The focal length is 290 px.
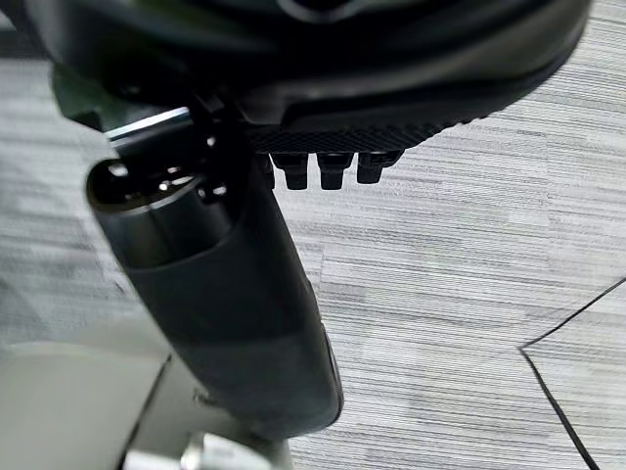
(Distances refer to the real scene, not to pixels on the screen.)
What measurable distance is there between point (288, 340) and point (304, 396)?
0.027 meters

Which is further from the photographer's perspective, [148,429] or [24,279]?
[24,279]

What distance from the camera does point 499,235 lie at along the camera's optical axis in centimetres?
64.0

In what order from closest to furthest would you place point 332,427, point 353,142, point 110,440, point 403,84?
point 403,84, point 353,142, point 110,440, point 332,427

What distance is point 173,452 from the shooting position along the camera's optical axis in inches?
5.36

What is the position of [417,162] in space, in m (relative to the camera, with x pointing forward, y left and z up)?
(0.658, -0.231, 0.184)

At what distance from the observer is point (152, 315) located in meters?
0.061

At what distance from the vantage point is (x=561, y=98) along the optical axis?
68.7 cm

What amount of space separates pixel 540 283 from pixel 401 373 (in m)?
0.354

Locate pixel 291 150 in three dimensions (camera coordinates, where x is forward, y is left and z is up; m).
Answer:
(0.071, 0.005, 0.023)

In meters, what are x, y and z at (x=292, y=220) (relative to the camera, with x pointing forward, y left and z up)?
(0.634, 0.044, 0.052)

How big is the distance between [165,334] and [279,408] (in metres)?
0.041

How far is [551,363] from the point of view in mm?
605

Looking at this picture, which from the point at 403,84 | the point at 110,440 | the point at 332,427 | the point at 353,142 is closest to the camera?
the point at 403,84

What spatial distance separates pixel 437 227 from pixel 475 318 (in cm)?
20.3

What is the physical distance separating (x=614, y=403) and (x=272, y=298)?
88.1 cm

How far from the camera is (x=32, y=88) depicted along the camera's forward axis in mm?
683

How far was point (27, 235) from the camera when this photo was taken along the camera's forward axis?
622 millimetres

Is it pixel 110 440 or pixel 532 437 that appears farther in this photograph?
pixel 532 437

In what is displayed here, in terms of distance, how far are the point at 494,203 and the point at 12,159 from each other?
107.6 cm

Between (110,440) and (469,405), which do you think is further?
(469,405)

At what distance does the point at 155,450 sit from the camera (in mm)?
138

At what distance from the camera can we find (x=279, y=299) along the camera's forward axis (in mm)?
62
